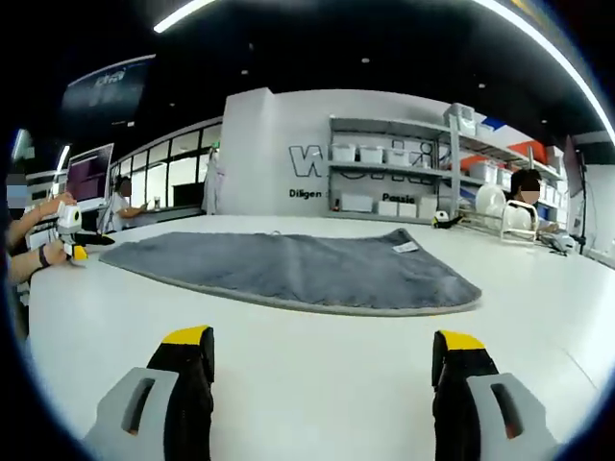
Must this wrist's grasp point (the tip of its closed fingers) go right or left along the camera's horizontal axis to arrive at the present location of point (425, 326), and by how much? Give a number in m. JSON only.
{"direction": "right", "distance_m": 0.089}

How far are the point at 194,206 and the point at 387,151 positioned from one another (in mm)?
2748

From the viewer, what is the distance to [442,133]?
1950 millimetres

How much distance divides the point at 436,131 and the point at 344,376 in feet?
8.956

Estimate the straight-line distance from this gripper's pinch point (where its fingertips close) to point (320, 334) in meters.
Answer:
0.039

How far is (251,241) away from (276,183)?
2.574m

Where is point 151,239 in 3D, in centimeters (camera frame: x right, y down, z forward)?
(-45.4, -0.1, 41.1)

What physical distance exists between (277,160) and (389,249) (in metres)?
2.722

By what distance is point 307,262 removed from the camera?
32.0 centimetres

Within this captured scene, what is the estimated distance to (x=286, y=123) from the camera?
2.634 metres

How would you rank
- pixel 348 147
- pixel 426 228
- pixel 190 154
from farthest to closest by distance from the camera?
pixel 190 154, pixel 348 147, pixel 426 228

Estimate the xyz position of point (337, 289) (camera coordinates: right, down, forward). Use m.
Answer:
(0.021, 0.058, 0.231)

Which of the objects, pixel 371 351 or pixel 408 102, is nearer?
pixel 371 351

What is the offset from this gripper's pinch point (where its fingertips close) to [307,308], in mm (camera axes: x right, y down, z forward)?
(-23, 14, 68)

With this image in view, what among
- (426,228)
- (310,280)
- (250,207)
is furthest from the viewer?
(250,207)

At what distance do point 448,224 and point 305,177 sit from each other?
86.93 inches

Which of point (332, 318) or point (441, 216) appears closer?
point (332, 318)

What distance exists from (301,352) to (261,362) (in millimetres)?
30

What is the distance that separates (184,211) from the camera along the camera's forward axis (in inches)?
89.43

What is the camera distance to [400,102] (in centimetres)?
232.2

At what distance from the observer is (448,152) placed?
233.2cm

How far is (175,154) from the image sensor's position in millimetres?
3442

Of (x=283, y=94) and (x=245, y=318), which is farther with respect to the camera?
(x=283, y=94)

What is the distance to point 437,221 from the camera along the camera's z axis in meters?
0.892

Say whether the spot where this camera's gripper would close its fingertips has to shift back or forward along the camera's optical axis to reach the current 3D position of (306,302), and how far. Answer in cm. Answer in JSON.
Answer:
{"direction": "forward", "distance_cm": 7.1}

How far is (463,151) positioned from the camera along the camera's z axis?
2297mm

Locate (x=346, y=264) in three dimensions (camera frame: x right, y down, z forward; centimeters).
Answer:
(4.3, 4.0, 32.3)
